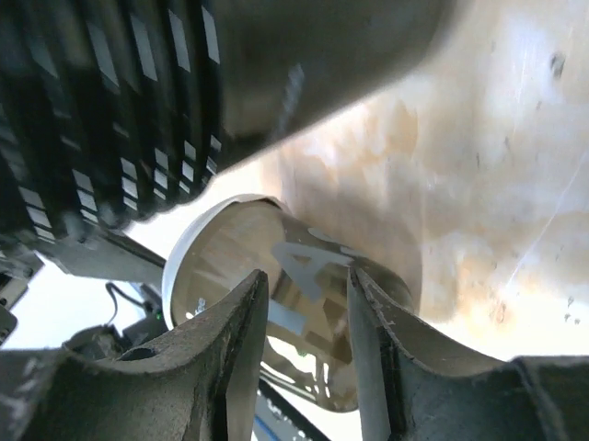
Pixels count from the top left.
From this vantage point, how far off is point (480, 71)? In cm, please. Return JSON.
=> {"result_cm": 12.1}
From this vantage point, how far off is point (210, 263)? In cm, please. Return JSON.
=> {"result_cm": 17.7}
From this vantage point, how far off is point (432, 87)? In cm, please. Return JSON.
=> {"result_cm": 13.6}
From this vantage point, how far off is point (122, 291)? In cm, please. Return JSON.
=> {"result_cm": 67.8}
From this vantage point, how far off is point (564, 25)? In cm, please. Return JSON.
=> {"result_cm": 10.0}
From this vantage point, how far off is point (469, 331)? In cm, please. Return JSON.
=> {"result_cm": 16.6}
